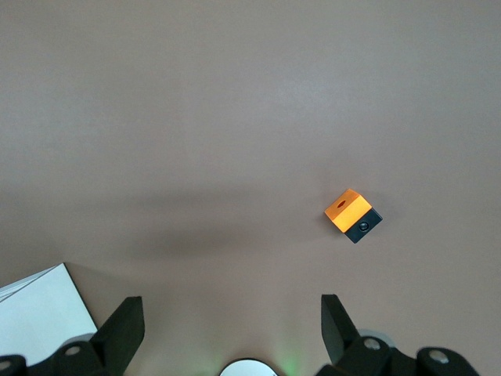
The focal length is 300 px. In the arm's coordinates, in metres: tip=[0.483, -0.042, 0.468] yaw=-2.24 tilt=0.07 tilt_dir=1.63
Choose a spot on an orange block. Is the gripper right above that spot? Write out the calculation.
Orange block: at (350, 207)
Going straight down, the gripper lands at: (257, 181)
Gap right in the picture ≈ 0.172 m
Gap up in the picture ≈ -0.039 m
Picture right, in the arm's axes = (cos(yaw), sin(yaw)) = (cos(-2.24), sin(-2.24)) = (-0.620, -0.784)
Picture up, in the arm's axes = (-sin(yaw), cos(yaw)) = (0.784, -0.620)
Move = gap right * picture right + gap up * picture up = 0.172 * (-0.620, -0.784) + (-0.039) * (0.784, -0.620) = (-0.137, -0.111) m
Goal = tip + move = (0.483, -0.042) + (-0.137, -0.111) = (0.346, -0.153) m
Length of the move = sqrt((-0.137)^2 + (-0.111)^2) = 0.176 m
Lined up (within 0.02 m)? 0.176 >= 0.02, so no
